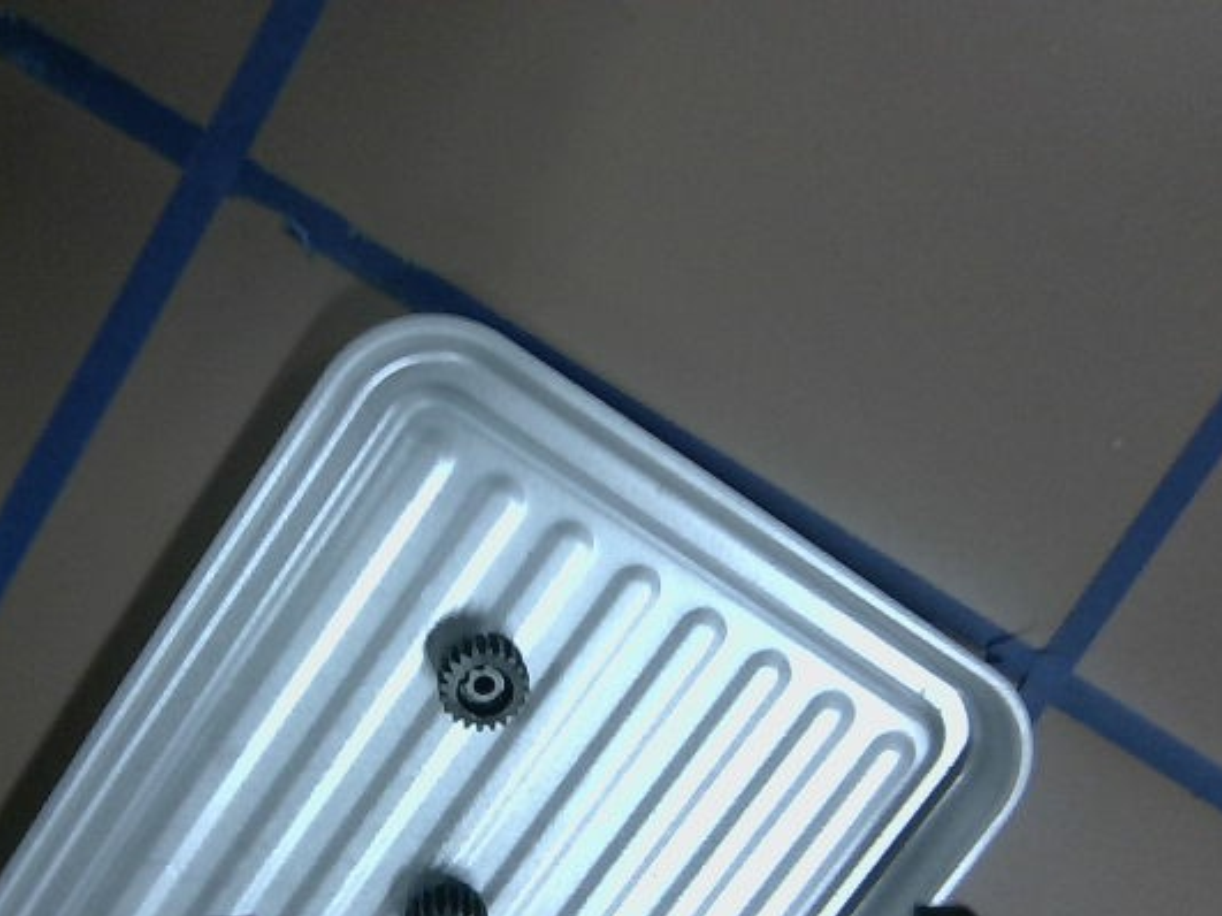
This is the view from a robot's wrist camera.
The small black bearing gear at (482,673): how wide? A rough figure will do. Spell it out.
Two centimetres.

Need depth of the small black bearing gear at (482,673) from the camera. A rough figure will do. Spell it out.
Twenty-five centimetres.

Next, the distance between the ribbed metal tray at (753,760) and the small black bearing gear at (482,673). A rough figure will do. Spell it out.
Seven centimetres.

